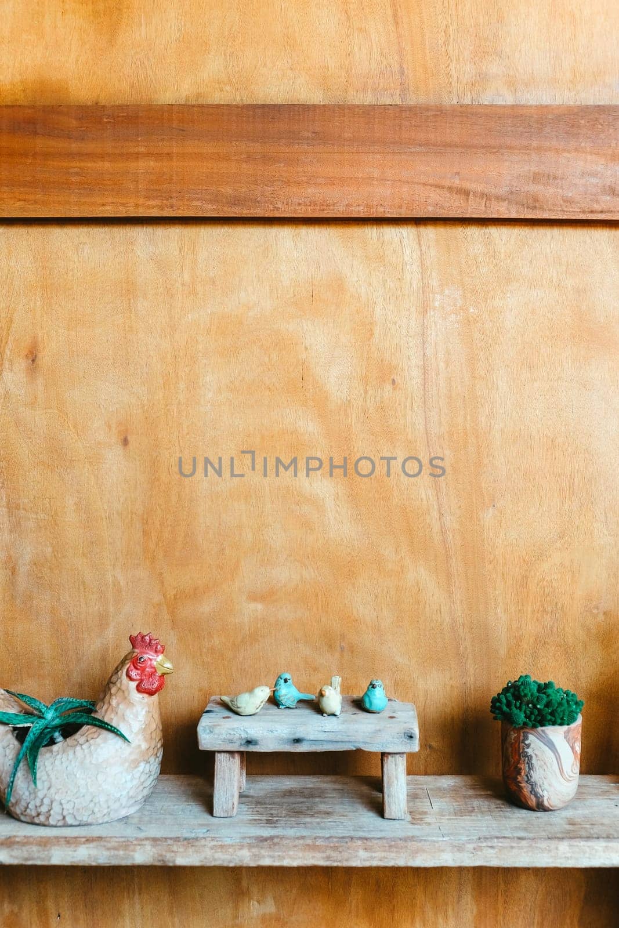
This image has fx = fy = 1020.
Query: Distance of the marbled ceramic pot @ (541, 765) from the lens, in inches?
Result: 45.4 inches
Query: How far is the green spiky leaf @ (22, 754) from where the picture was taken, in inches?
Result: 44.4 inches
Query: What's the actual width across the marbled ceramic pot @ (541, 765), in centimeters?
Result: 8.6 centimeters
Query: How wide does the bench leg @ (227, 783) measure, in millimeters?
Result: 30 millimeters
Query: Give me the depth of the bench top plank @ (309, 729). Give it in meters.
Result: 1.144 meters
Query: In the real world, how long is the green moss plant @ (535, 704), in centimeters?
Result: 10.7 centimeters
